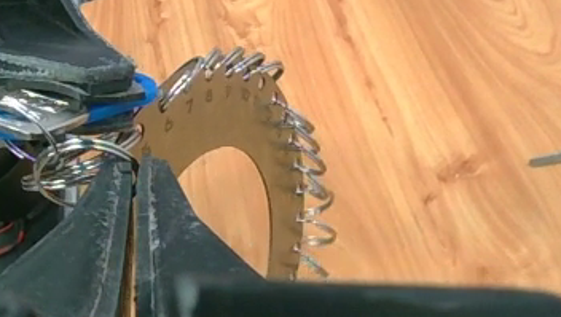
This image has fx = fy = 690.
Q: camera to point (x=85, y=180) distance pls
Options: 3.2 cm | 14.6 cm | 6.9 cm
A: 14.6 cm
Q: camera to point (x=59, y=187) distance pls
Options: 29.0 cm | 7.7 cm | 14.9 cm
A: 14.9 cm
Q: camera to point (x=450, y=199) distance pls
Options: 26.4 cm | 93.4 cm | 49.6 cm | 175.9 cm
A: 49.6 cm
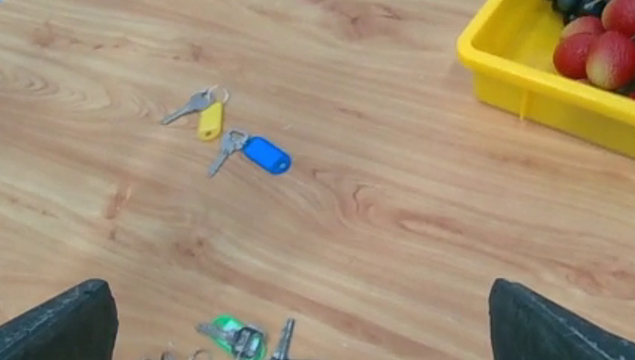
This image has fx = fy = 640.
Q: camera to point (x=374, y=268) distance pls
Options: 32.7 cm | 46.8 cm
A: 46.8 cm
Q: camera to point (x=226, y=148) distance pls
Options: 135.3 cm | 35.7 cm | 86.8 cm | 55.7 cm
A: 55.7 cm
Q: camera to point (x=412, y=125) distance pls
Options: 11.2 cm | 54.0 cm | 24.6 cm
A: 54.0 cm
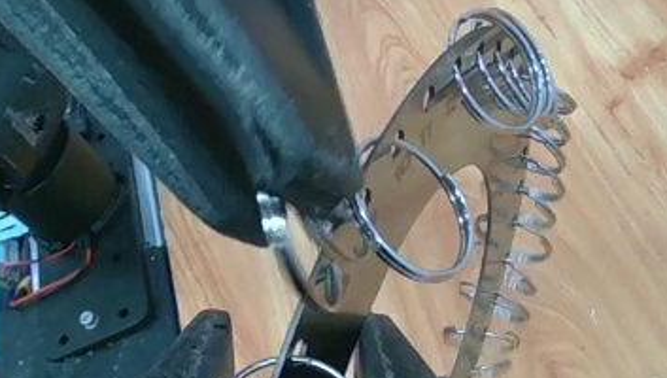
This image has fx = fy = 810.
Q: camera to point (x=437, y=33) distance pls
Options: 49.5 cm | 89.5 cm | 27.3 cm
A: 49.5 cm
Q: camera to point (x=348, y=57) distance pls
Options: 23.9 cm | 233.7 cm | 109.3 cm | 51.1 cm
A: 51.1 cm
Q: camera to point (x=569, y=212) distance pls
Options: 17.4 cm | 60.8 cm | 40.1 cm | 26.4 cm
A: 40.1 cm
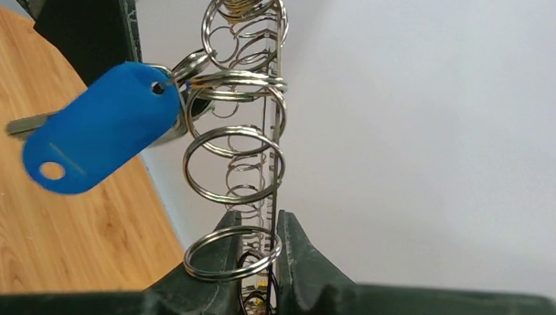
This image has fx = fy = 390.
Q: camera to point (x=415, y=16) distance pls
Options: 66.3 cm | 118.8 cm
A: 66.3 cm
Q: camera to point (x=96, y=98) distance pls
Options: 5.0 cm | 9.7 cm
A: 9.7 cm
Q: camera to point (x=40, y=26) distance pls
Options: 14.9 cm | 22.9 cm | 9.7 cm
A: 14.9 cm
